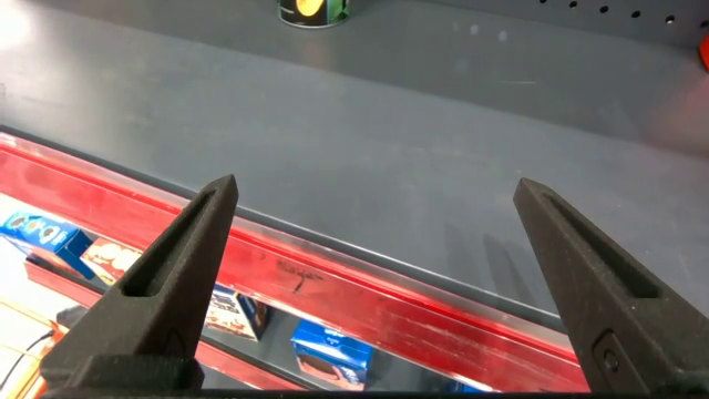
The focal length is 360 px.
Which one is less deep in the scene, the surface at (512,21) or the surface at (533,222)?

The surface at (533,222).

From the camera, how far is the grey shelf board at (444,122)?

243 mm.

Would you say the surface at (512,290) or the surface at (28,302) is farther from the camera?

The surface at (28,302).

